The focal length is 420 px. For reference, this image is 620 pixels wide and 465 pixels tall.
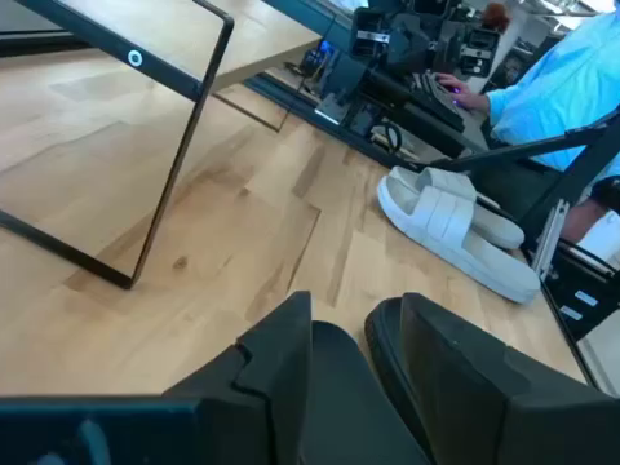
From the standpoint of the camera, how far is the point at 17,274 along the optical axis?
0.796 feet

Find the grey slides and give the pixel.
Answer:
[459,225]

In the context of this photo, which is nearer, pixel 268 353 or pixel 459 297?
pixel 268 353

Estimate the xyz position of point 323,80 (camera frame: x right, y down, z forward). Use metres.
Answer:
(0.024, -0.267, 0.738)

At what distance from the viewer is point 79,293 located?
255 millimetres

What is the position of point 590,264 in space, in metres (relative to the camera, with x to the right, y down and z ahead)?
(0.507, 0.057, 0.737)

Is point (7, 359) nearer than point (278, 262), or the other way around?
point (7, 359)

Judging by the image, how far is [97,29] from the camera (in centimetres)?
20.8

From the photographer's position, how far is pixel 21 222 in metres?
0.270

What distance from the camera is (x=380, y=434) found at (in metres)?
0.280

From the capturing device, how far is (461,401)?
0.071 metres

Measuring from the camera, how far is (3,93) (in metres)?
0.357

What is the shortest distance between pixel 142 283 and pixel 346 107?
543 millimetres

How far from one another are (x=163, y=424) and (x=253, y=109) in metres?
0.607

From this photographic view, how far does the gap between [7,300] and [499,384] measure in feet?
0.840

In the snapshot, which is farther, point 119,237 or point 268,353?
point 119,237

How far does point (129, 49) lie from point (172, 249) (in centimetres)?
15.7

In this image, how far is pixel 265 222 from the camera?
410mm
